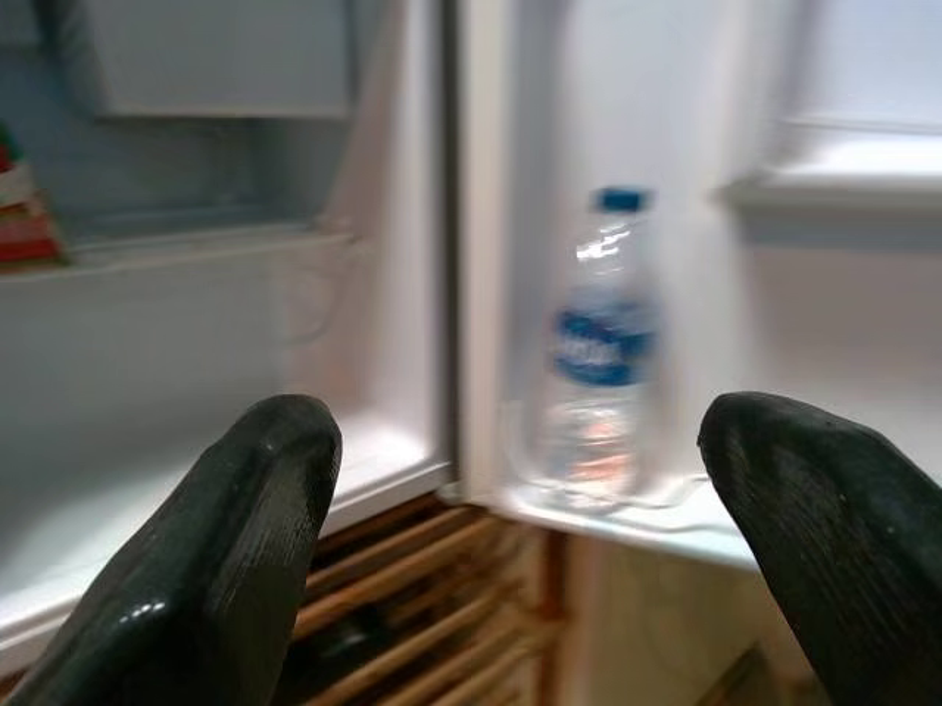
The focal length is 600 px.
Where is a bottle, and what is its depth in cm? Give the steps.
Position in the image: (604, 322)
Edges: (586, 510), (616, 189)
Size in the image = √((616 - 586)² + (510 - 189)²) = 322 px
True size ≈ 20.9 cm
Distance from the camera = focal length × true size / size in the image = 600 × 20.9 / 322 = 38.9 cm
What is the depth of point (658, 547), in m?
0.392
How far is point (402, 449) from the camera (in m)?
0.530
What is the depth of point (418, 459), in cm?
51.5
